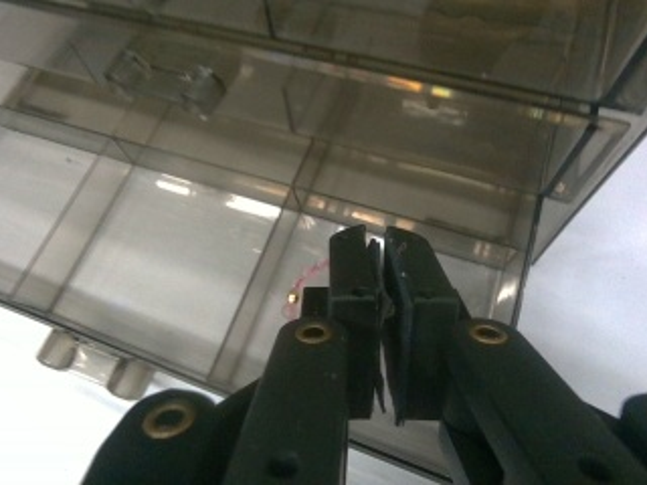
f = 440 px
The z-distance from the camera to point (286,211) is 0.164m.
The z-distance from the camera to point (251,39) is 0.104m.
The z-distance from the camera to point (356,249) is 0.095m.
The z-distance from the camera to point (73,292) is 0.159m.
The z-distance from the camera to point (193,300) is 0.154m.
